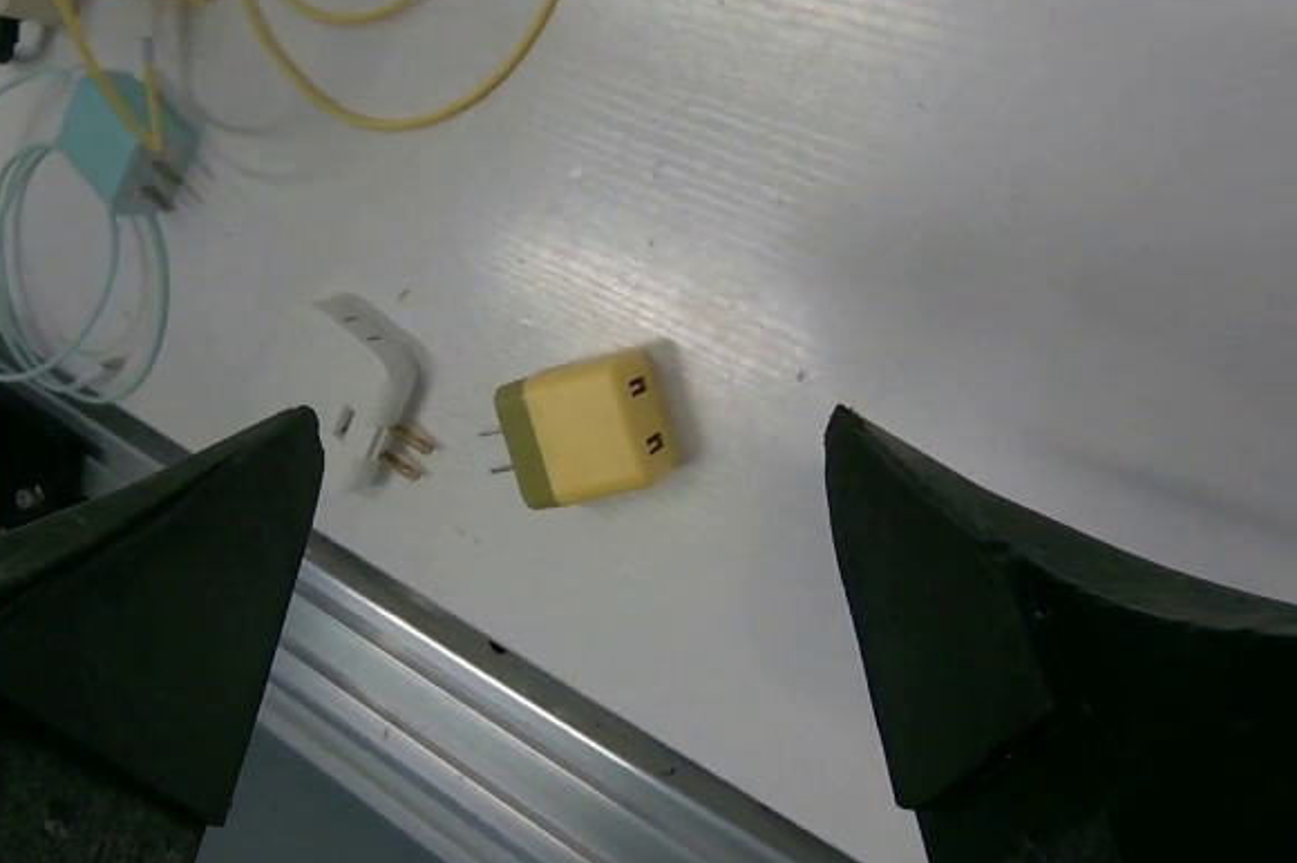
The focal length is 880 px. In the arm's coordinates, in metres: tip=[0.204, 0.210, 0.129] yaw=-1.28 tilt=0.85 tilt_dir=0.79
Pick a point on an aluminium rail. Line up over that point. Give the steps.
Aluminium rail: pixel (537, 687)
Spot straight below the gripper: (788, 333)
Gap right in the image ≈ -0.088 m
Gap up in the image ≈ -0.138 m
Image right, in the arm's axes = (cos(yaw), sin(yaw)) = (cos(-1.28), sin(-1.28)) = (0.287, -0.958)
Image up, in the arm's axes = (-sin(yaw), cos(yaw)) = (0.958, 0.287)
Move = gap right · image right + gap up · image up = -0.088 · (0.287, -0.958) + (-0.138) · (0.958, 0.287) = (-0.157, 0.045) m
Goal = tip + move = (0.204, 0.210) + (-0.157, 0.045) = (0.047, 0.255) m
Length of the move = √((-0.157)² + 0.045²) = 0.163 m
Lined up to begin with (within 0.02 m)? 0.163 ≥ 0.02, so no
